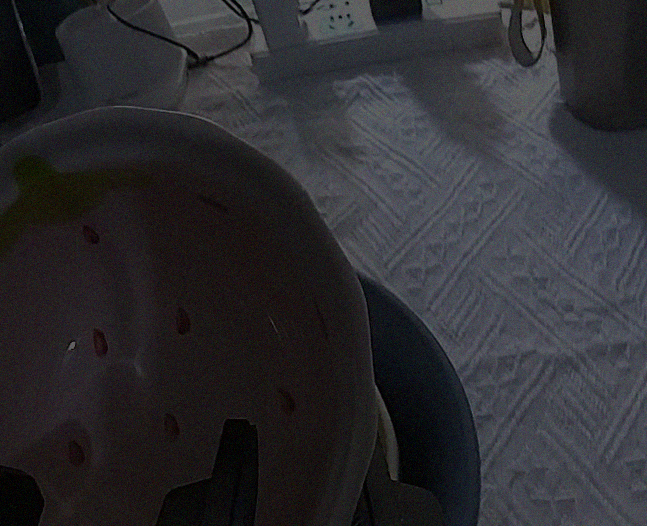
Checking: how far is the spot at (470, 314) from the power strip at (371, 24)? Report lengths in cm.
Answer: approximately 24.6 cm
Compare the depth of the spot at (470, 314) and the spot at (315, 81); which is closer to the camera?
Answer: the spot at (470, 314)
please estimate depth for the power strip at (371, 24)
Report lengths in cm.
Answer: approximately 41.0 cm
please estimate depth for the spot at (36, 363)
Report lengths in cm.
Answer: approximately 14.7 cm
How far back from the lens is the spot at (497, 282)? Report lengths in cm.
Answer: approximately 27.5 cm
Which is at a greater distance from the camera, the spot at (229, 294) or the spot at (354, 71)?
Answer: the spot at (354, 71)
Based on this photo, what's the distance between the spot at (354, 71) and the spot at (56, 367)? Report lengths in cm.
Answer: approximately 33.0 cm
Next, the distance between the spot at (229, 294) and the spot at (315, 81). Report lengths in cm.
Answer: approximately 30.8 cm
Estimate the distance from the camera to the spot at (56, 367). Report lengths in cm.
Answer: approximately 15.0 cm
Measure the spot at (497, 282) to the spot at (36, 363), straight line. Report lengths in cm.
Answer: approximately 20.7 cm
